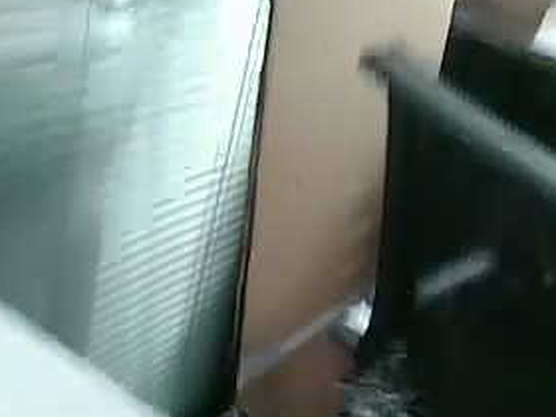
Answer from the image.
Q: What's the distance from my viewpoint to the point at (533, 108) in millimeters?
A: 1582 mm.
Q: Tell me the distance from the viewpoint to the point at (116, 34). [millimeters]
A: 984 mm.
Q: What depth would a depth sensor at the camera report for the point at (221, 76) in millimeters?
A: 1150 mm.
Q: What depth would a depth sensor at the camera report for the point at (511, 106) in millimeters?
A: 1602 mm.
Q: I'd like the distance from the camera to the point at (310, 360). [millimeters]
A: 1350 mm.
Q: Which of these is closer to the viewer: the point at (126, 290) or the point at (366, 348)?
A: The point at (366, 348).
Q: Say how far the point at (511, 106) is from the point at (366, 348). [millimeters]
A: 961 mm.
